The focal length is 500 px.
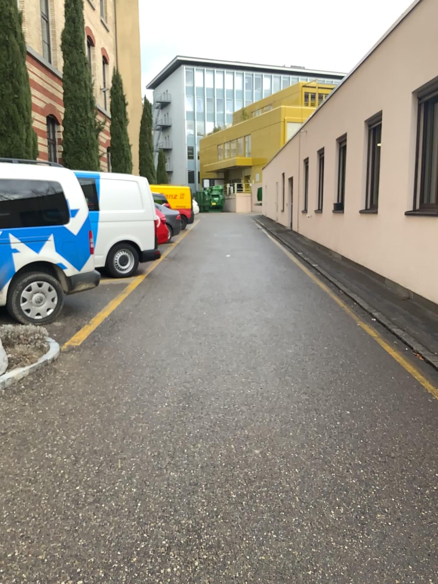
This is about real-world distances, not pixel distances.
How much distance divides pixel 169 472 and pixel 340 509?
933mm

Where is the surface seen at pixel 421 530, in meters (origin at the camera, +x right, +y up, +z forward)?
(0.96, -1.13, 2.37)

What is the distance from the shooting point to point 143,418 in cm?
346

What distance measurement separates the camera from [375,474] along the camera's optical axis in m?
2.82

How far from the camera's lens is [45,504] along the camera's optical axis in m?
2.49

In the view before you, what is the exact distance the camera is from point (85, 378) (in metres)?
4.16

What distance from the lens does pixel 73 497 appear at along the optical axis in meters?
2.55

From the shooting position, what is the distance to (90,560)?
2.14 m

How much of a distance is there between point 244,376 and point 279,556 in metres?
2.08

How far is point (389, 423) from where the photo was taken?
3470 millimetres

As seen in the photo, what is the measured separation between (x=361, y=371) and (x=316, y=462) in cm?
161

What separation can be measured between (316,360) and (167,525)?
2.55m

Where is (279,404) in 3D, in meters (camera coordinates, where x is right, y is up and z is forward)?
(0.45, -0.83, 3.70)

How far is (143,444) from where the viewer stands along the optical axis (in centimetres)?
310

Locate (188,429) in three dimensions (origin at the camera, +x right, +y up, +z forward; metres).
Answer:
(-0.20, -0.91, 3.30)

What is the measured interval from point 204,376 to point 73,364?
3.96ft

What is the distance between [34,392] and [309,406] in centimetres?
209

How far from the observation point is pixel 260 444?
313 cm
